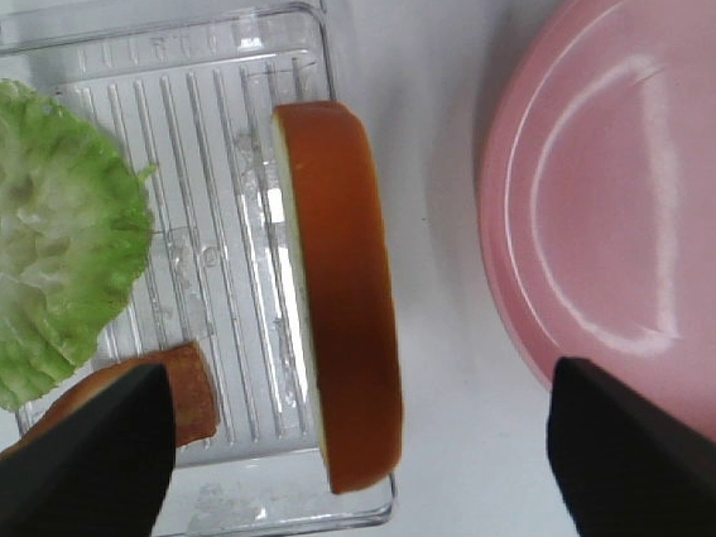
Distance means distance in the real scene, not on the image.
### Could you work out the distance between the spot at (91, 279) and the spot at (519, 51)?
19.9cm

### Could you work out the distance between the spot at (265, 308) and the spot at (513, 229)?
11.1cm

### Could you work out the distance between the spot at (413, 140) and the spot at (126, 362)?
15.7cm

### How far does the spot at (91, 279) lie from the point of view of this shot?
25.6cm

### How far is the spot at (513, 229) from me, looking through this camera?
25.4cm

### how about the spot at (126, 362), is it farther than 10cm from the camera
yes

